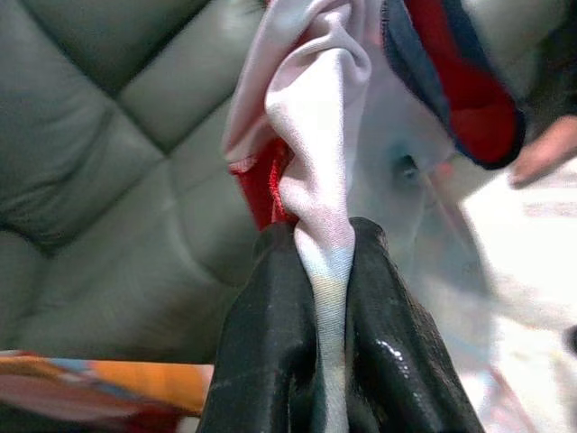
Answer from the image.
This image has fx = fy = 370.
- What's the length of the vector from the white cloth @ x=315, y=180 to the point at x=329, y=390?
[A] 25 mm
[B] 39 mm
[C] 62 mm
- B
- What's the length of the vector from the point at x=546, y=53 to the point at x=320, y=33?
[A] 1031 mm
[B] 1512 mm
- A
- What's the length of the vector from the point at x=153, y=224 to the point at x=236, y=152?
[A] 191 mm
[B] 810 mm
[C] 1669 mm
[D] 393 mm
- B
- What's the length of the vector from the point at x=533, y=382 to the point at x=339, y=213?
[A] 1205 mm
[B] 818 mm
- B
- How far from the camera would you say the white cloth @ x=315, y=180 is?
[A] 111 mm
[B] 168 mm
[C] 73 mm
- C
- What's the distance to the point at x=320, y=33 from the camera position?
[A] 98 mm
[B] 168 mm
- A
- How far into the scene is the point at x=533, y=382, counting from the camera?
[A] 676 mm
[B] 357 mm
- A
